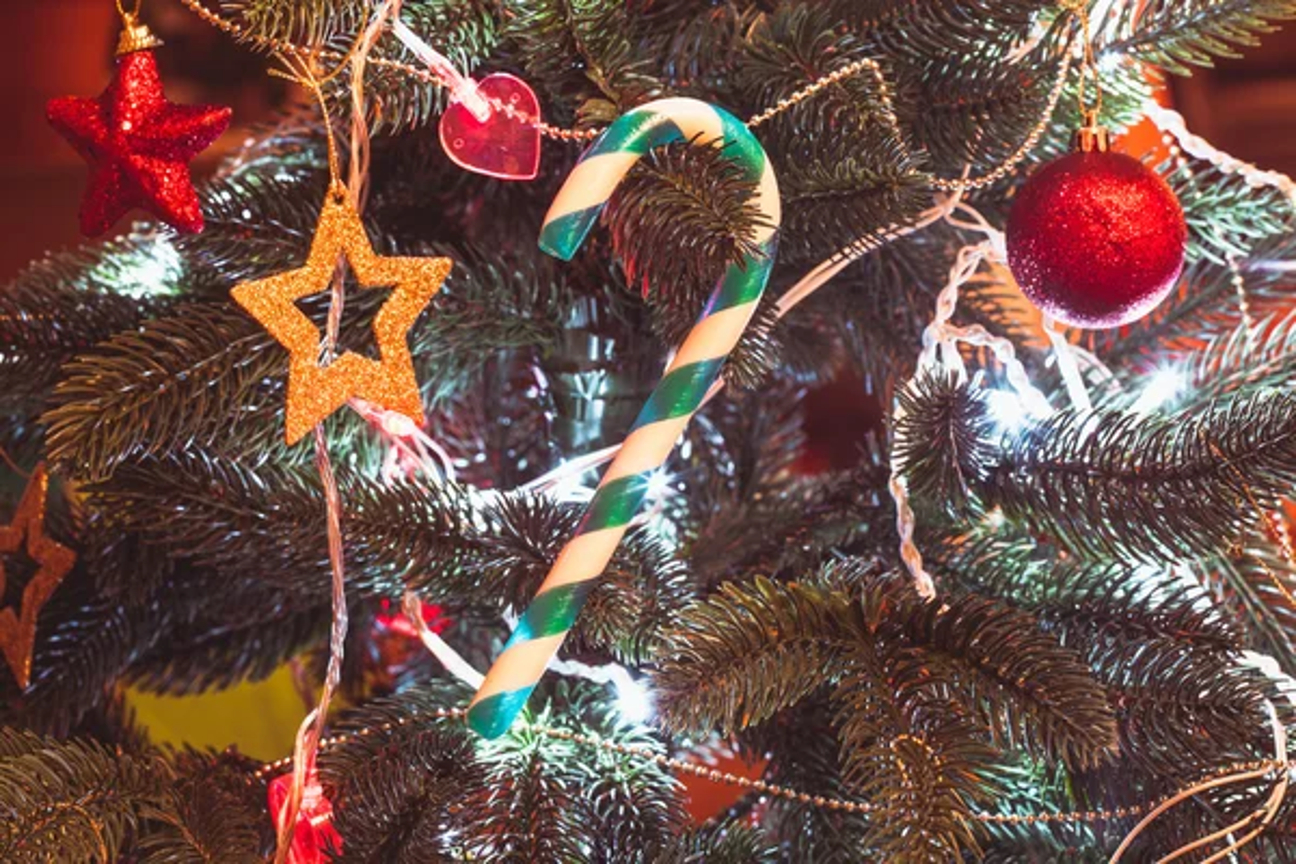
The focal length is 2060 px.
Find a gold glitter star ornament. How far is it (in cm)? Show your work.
Position in the image: (307, 338)
Opposite edges: (297, 441), (344, 197)
Apparent size = sqrt((344 - 297)**2 + (441 - 197)**2) = 248 px
Actual size ~ 6.4 cm
Distance = focal length * actual size / apparent size = 2060 * 6.4 / 248 = 53.2 cm
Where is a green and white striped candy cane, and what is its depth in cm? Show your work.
Position in the image: (664, 398)
Opposite edges: (504, 731), (711, 109)
Apparent size = sqrt((711 - 504)**2 + (731 - 109)**2) = 656 px
Actual size ~ 16.8 cm
Distance = focal length * actual size / apparent size = 2060 * 16.8 / 656 = 52.8 cm
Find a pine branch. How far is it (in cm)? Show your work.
Position in the image: (897, 629)
Opposite edges: (672, 642), (1100, 690)
Apparent size = sqrt((1100 - 672)**2 + (690 - 642)**2) = 431 px
Actual size ~ 10.8 cm
Distance = focal length * actual size / apparent size = 2060 * 10.8 / 431 = 51.6 cm
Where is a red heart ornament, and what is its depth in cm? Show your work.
Position in the image: (495, 132)
Opposite edges: (465, 167), (530, 89)
Apparent size = sqrt((530 - 465)**2 + (167 - 89)**2) = 102 px
Actual size ~ 2.7 cm
Distance = focal length * actual size / apparent size = 2060 * 2.7 / 102 = 54.5 cm
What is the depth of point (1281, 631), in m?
0.613
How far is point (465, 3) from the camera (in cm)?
56.9
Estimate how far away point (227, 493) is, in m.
0.595
